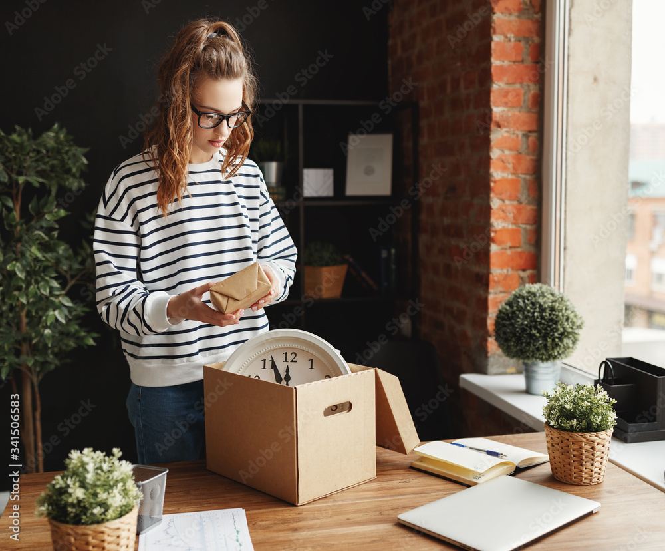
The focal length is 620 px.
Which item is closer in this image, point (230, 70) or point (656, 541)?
point (656, 541)

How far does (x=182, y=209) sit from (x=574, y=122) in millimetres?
1501

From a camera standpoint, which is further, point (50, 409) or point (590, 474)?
point (50, 409)

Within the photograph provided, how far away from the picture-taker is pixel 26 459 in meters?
2.91

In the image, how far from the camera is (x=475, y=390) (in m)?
2.35

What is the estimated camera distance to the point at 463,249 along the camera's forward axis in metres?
2.61

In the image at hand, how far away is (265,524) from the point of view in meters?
1.11

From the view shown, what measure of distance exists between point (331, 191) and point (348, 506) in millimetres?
2115

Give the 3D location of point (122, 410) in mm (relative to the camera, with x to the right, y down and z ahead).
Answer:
(-1079, 694, 3201)

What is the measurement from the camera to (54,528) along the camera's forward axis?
91 centimetres

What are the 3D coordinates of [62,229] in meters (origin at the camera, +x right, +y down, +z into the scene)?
(-1.35, -0.23, 3.12)

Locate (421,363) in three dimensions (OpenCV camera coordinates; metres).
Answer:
(0.36, 0.36, 2.54)

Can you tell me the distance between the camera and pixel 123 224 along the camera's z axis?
58.2 inches

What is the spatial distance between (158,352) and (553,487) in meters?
0.95

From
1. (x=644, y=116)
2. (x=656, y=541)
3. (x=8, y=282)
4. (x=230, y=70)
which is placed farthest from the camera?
(x=8, y=282)

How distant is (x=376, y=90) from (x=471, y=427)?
1.82m

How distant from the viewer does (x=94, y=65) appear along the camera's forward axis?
10.0ft

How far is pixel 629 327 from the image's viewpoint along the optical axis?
2137 mm

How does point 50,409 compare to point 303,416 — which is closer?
point 303,416

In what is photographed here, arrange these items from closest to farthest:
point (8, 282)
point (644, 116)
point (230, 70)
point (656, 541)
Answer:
point (656, 541) → point (230, 70) → point (644, 116) → point (8, 282)

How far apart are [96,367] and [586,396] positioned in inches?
102

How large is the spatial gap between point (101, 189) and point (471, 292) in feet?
6.23

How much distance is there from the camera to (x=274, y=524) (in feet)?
3.64
